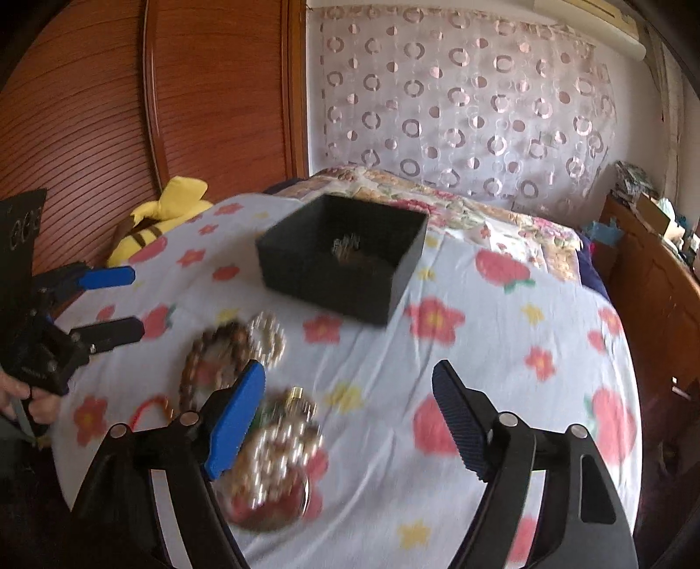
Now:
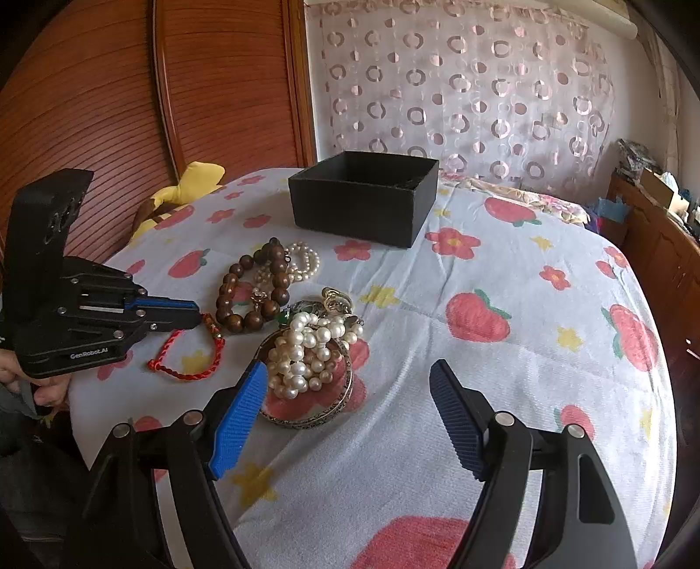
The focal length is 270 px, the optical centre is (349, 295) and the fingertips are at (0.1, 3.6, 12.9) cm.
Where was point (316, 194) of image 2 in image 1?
[285, 265]
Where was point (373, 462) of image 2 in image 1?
[326, 565]
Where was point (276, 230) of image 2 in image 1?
[244, 291]
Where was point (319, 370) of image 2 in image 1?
[278, 483]
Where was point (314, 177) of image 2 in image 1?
[285, 243]
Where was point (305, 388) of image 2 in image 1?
[264, 500]
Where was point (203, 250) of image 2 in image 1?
[170, 305]
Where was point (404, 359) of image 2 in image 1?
[362, 474]
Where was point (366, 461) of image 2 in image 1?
[320, 563]
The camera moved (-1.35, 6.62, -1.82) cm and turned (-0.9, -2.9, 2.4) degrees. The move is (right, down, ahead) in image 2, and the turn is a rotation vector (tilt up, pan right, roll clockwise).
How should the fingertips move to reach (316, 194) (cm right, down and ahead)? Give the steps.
Same point in image 1: (285, 265)
Lens distortion: small
Corrected for the turn = (285, 265) rotated by (0.9, 2.9, -2.4) degrees = (298, 263)
Shift in y = 263 - 194 = 69 px
Pixels from centre = 263 - 295 = -32 px
Depth = (focal length * move down - pixels from centre * move ahead) / shift = (270 * 6.62 - (-32) * (-1.82)) / 69 = (1787.4 - 58.24) / 69 = 1729.16 / 69 = 25.1 cm
Right of the camera: about -3.2 cm
Down from the camera: about -9.9 cm
From the fingertips = (right, down, depth) - fingertips = (-3.2, -9.9, 25.1) - (0.1, 3.6, 12.9) = (-3.3, -13.5, 12.2) cm
Is that point where the fingertips would close? no
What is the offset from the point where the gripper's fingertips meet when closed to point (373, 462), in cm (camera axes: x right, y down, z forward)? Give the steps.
Same point in image 1: (326, 565)
Lens distortion: too large to triangulate
Estimated depth: about 11.0 cm
Right of the camera: about 1.2 cm
Down from the camera: about 7.9 cm
From the fingertips = (right, down, depth) - fingertips = (1.2, 7.9, 11.0) - (0.1, 3.6, 12.9) = (1.1, 4.3, -1.9) cm
Is that point where the fingertips would close? no
